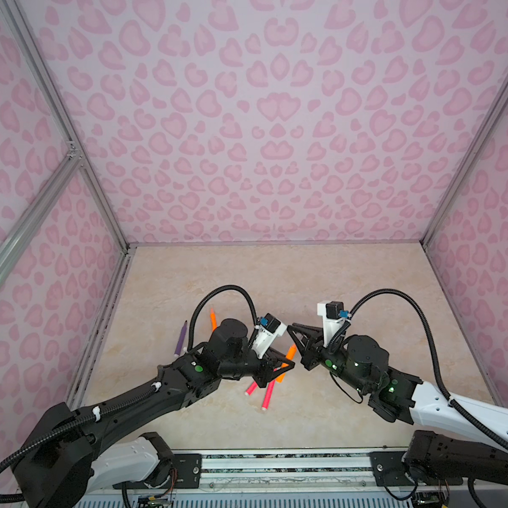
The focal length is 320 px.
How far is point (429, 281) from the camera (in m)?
1.12
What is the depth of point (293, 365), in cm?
74.1
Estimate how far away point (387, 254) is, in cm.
120.6
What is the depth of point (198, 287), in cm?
110.1
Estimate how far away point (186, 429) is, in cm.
81.4
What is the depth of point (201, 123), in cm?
92.2
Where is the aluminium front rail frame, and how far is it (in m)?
(294, 479), 0.739 m
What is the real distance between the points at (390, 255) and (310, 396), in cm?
63.4
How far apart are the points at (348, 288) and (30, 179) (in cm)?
97.4
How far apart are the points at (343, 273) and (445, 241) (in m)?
0.40
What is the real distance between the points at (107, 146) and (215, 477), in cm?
95.6
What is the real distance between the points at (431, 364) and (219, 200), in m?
0.82
